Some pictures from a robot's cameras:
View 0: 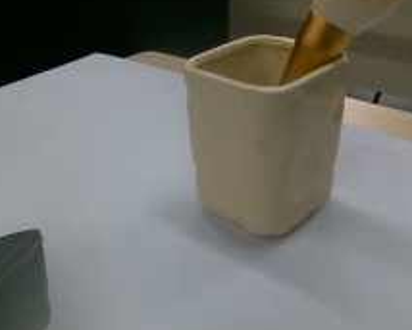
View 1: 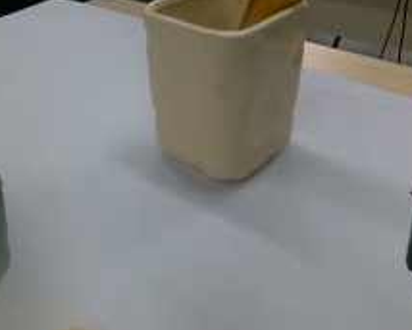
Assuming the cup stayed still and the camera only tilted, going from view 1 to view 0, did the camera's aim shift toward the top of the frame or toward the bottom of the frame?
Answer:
Toward the top of the frame
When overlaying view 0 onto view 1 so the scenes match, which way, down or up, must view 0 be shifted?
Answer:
Up
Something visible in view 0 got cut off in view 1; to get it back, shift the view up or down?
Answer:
Up
